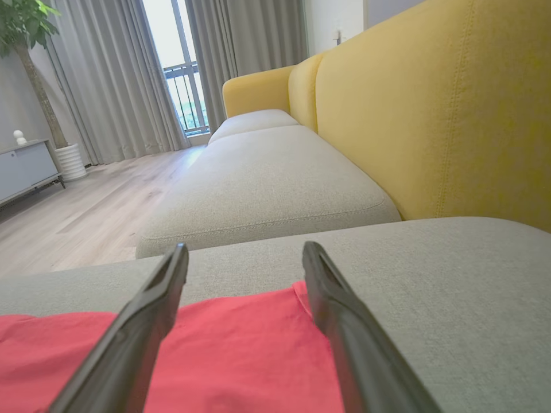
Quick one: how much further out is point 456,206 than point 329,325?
Approximately 17.2 inches
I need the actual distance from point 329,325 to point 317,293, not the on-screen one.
Approximately 0.4 inches
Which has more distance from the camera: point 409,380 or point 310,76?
Point 310,76
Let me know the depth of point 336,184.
Approximately 24.9 inches
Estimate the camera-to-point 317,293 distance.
Approximately 3.5 inches
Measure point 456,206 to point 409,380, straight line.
Approximately 21.3 inches
